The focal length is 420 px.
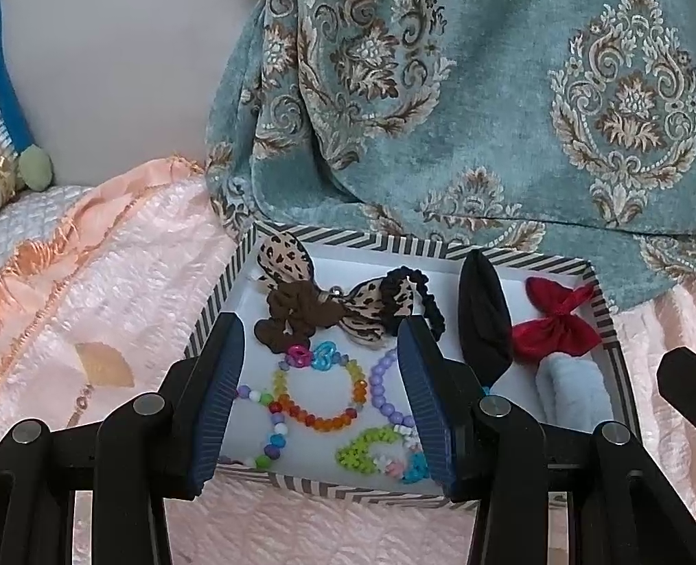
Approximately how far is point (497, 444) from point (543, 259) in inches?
13.34

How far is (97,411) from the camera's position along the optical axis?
0.929 feet

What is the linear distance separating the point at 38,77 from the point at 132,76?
193 millimetres

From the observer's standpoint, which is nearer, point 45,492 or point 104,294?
point 45,492

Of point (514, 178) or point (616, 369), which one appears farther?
point (514, 178)

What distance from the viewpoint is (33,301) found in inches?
13.37

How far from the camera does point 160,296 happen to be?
1.218ft

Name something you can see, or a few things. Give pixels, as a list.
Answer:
- rainbow bead bracelet (324, 391)

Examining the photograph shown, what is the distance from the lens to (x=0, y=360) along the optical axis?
0.955ft

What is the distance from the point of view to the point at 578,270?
14.57 inches

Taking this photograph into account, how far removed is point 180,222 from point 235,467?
0.298 m

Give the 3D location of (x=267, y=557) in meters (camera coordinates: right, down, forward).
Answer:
(-0.045, 0.169, 0.215)

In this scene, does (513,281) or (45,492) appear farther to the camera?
(513,281)

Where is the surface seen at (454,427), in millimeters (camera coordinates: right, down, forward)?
(21, 29, 78)

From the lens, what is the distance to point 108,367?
0.313 meters

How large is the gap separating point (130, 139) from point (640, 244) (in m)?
0.684

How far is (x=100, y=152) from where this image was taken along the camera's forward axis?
54.2 centimetres

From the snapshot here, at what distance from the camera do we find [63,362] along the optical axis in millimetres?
307
